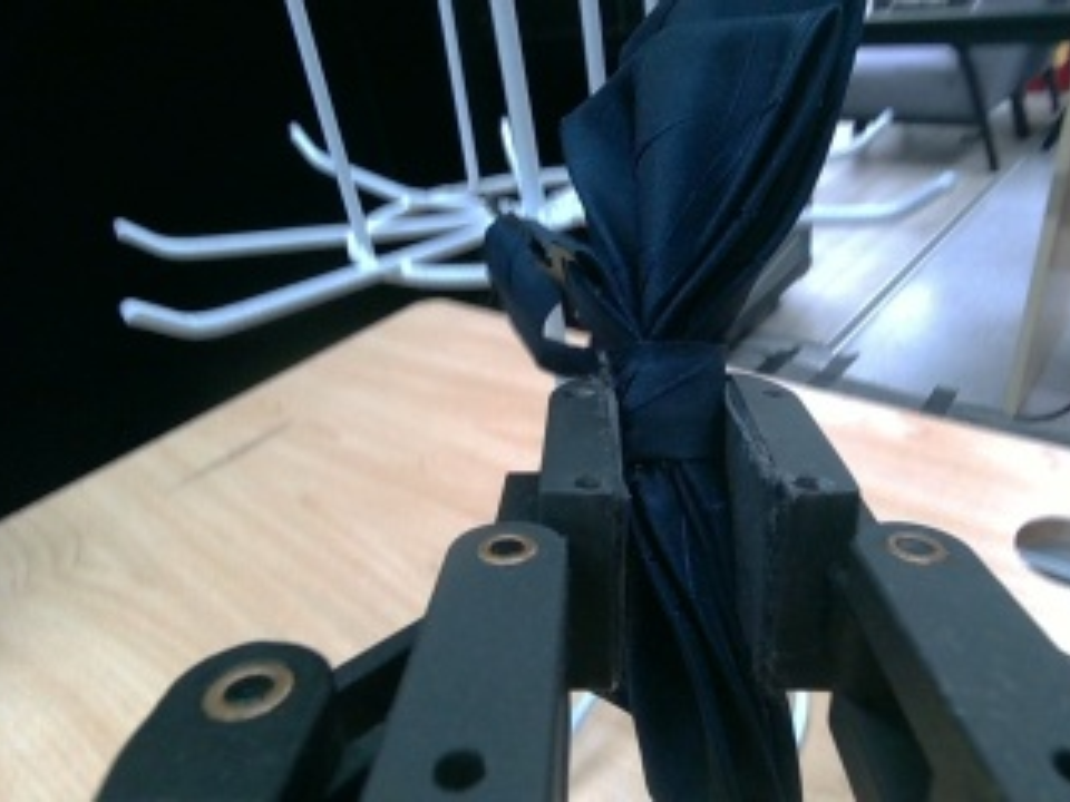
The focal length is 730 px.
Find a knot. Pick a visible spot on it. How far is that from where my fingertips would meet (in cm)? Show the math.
Where the fingertips would meet: pixel (667, 456), depth ≈ 11.2 cm
Knot: pixel (667, 375), depth ≈ 10.0 cm
Ahead = object depth - fingertip depth = 10.0 - 11.2 = -1.2 cm
Right of the fingertips ≈ -0.1 cm
Down from the fingertips ≈ -1.2 cm
Distance = √(ahead² + right² + down²) = √((-1.2)² + (-0.1)² + (-1.2)²) = 1.7 cm
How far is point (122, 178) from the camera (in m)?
0.78
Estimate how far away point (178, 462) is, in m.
0.50
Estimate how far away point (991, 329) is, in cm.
177.4
